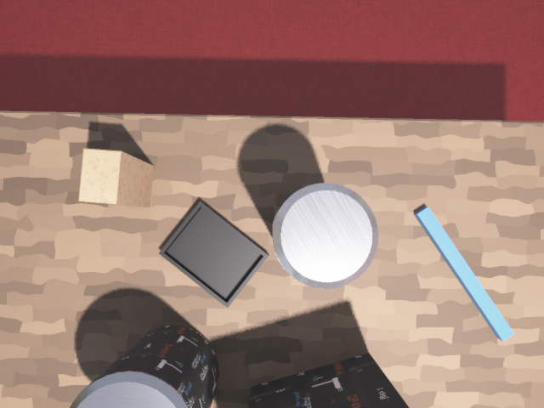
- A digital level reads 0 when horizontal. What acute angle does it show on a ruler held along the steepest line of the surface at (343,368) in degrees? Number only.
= 90
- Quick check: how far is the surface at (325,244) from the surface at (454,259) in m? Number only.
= 0.172
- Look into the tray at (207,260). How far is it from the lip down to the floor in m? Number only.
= 0.008
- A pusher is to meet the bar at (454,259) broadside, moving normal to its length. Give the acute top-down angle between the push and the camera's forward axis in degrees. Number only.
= 56
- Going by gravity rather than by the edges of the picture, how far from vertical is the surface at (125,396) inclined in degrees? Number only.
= 90
